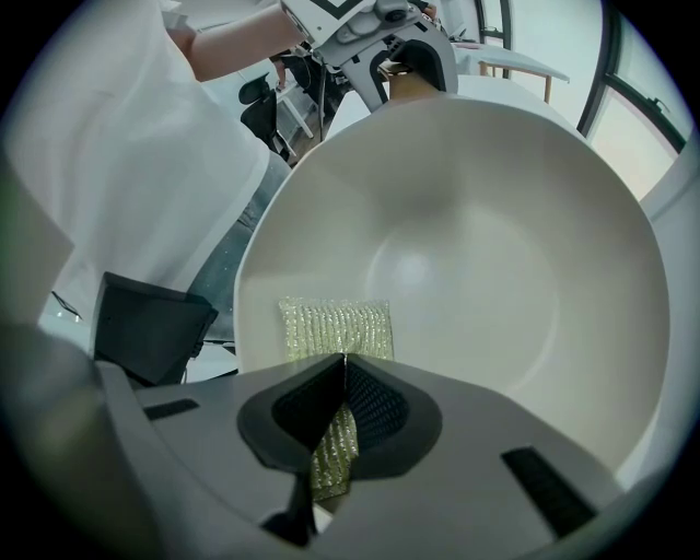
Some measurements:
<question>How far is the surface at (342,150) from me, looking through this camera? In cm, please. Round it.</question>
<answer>Depth: 13 centimetres.</answer>
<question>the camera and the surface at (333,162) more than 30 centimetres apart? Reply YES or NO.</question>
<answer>NO</answer>
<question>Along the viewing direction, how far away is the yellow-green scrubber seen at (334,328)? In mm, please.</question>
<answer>Roughly 125 millimetres from the viewpoint.</answer>
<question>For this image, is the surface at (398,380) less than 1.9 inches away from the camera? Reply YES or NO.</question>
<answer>NO</answer>
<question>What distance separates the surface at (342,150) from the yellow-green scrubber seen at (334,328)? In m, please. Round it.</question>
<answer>That's roughly 0.16 metres.</answer>
